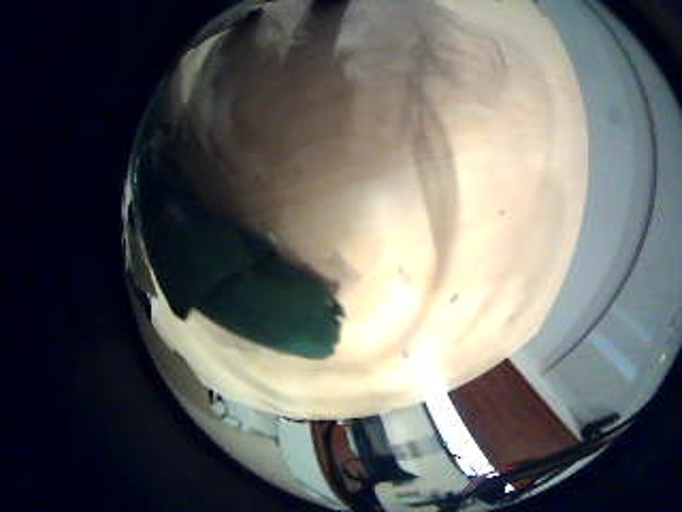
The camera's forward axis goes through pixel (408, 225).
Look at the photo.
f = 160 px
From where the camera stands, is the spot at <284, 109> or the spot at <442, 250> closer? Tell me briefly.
The closer one is the spot at <284, 109>.
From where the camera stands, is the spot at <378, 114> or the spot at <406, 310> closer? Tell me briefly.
The closer one is the spot at <378, 114>.
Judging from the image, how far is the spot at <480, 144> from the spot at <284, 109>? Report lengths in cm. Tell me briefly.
roughly 7.4 centimeters
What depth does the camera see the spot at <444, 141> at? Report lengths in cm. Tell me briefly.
It's roughly 5.6 centimeters from the lens.
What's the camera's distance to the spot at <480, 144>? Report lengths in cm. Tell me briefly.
Roughly 6.1 centimeters.
